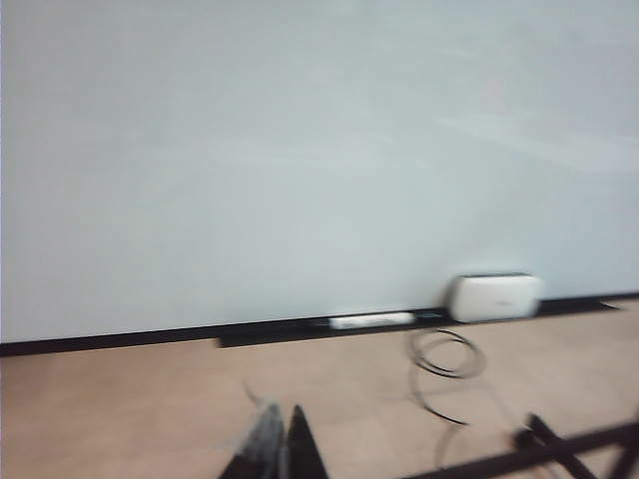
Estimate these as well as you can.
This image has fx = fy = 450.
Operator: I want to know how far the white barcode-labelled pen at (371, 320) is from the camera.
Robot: 56.5 centimetres
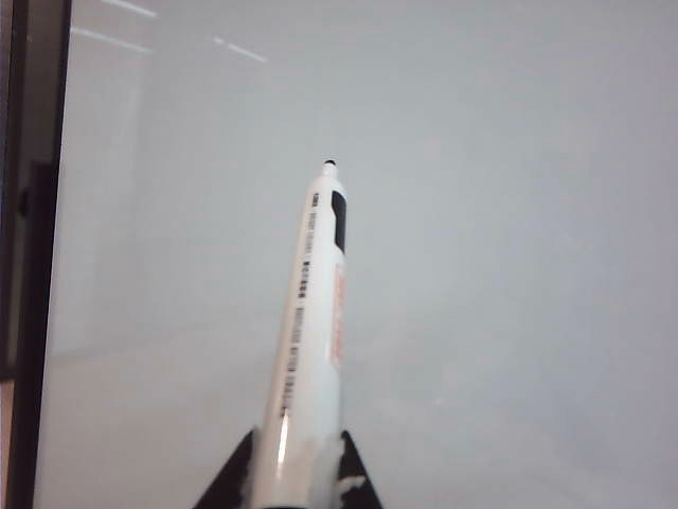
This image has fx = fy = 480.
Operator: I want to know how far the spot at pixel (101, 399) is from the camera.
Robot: 48.1 centimetres
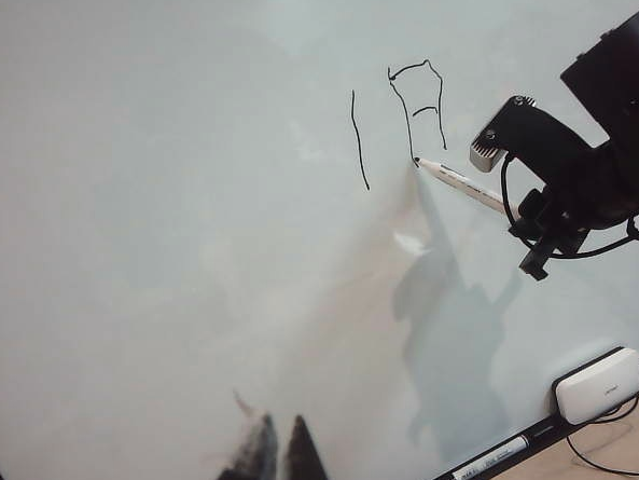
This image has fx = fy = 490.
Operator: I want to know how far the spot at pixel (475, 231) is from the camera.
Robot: 56.8 centimetres
